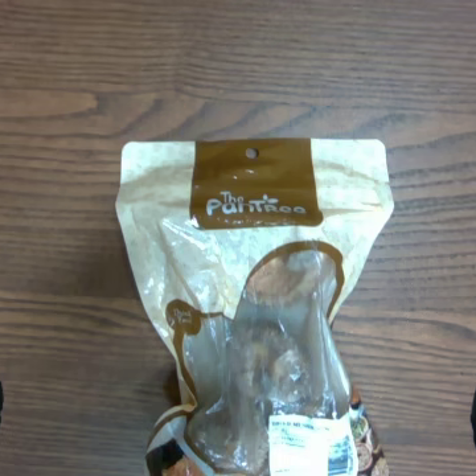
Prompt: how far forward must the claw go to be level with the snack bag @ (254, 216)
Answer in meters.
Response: approximately 0.14 meters

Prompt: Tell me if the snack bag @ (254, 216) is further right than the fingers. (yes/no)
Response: yes

